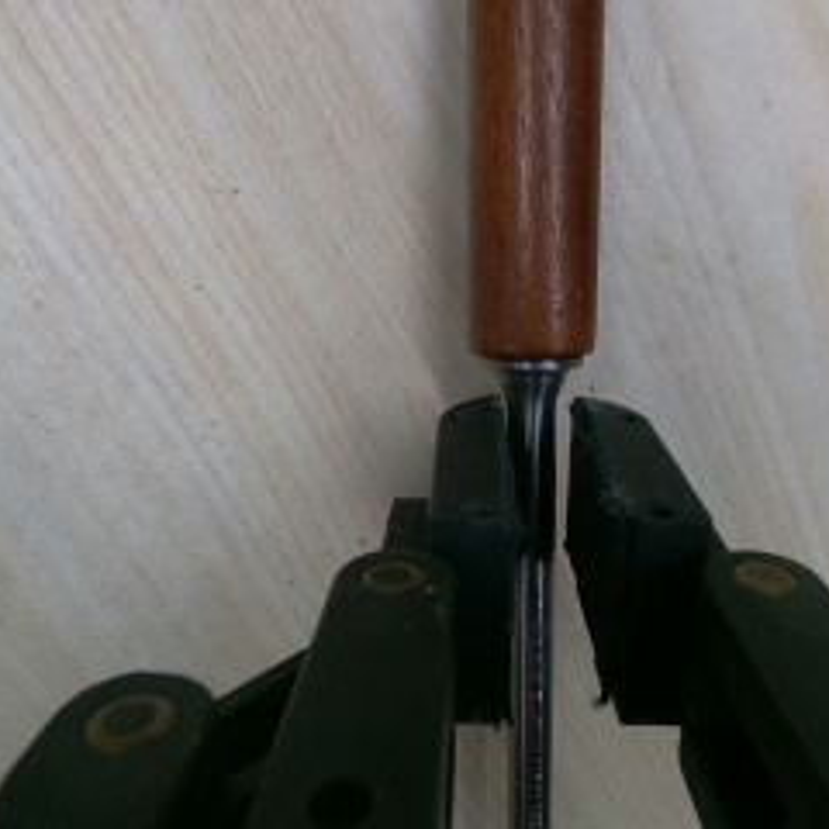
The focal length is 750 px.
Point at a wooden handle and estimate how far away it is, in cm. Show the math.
Location: (537, 36)
Edges: (471, 179), (599, 179)
Apparent size = 599 - 471 = 128 px
Real size: about 1.4 cm
Distance = focal length * real size / apparent size = 750 * 1.4 / 128 = 8.2 cm
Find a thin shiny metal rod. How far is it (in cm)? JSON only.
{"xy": [530, 381], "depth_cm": 8.8}
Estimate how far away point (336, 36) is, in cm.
10.4
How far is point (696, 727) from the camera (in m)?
0.071
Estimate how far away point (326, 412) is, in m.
0.113
